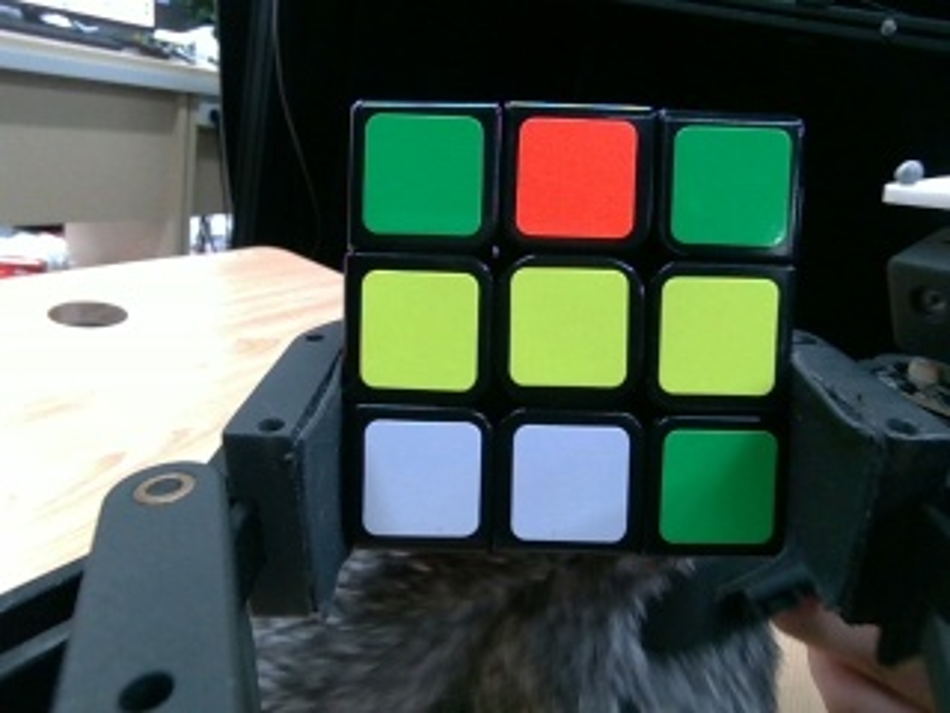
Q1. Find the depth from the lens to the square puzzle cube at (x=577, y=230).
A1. Approx. 0.086 m.

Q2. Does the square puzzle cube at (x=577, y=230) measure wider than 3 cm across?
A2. Yes.

